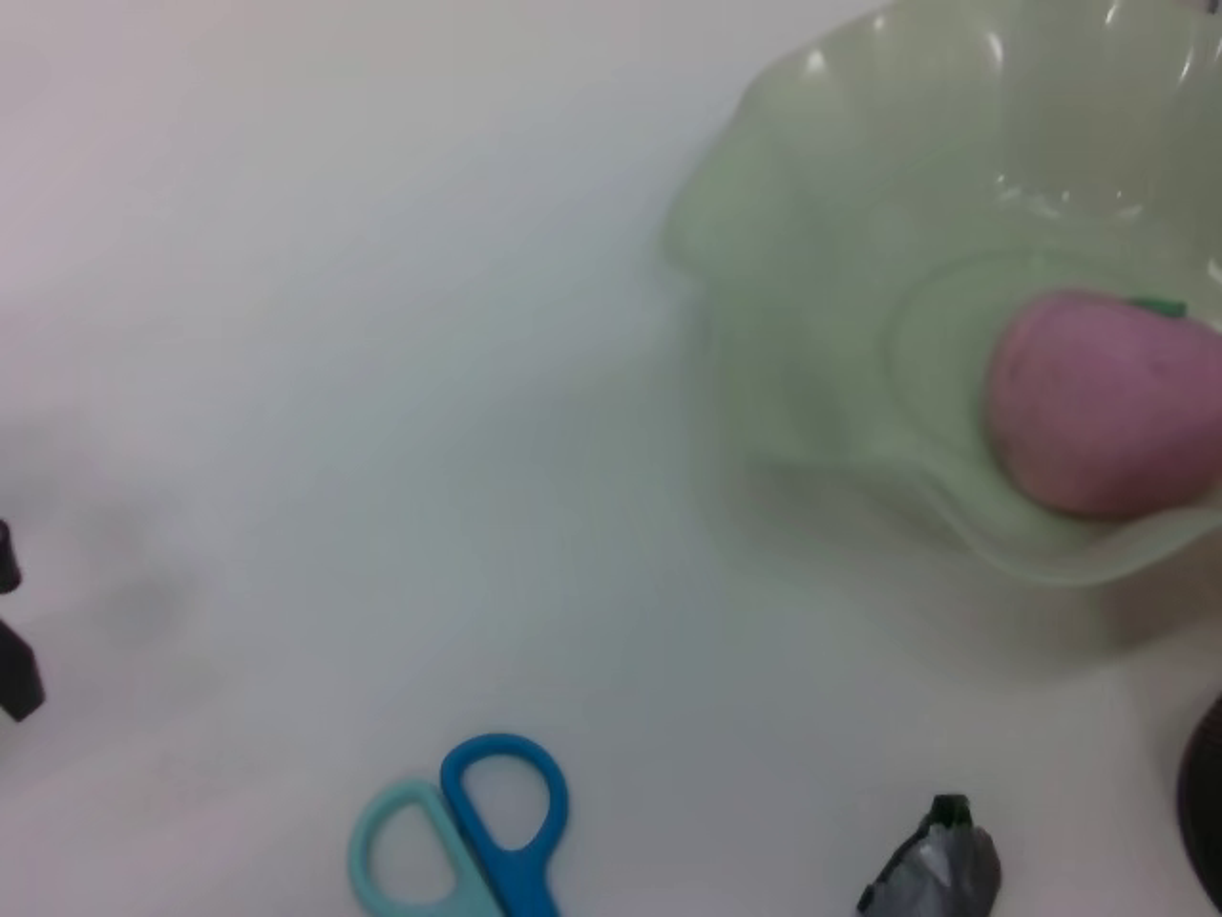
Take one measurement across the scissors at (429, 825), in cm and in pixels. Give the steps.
Actual size ≈ 4.9 cm
Opposite edges: (356, 825), (564, 825)
Size in the image = 564 - 356 = 208 px
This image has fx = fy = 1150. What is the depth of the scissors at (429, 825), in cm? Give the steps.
Depth = focal length * actual size / size in the image = 1150 * 4.9 / 208 = 27.1 cm
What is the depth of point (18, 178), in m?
0.444
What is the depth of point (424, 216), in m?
0.413
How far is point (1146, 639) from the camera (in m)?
0.295
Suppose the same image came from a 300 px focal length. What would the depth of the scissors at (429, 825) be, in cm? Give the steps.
Depth = focal length * actual size / size in the image = 300 * 4.9 / 208 = 7.1 cm
